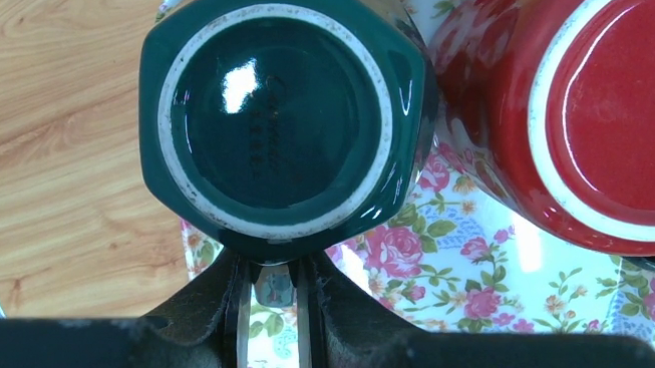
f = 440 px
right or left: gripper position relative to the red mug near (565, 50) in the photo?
left
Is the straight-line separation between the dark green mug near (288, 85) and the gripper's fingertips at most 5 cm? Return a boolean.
False
